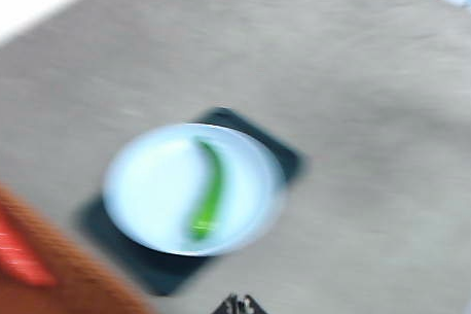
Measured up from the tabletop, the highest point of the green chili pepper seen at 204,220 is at 1.7 centimetres.
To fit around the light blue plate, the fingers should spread 22.9 centimetres.
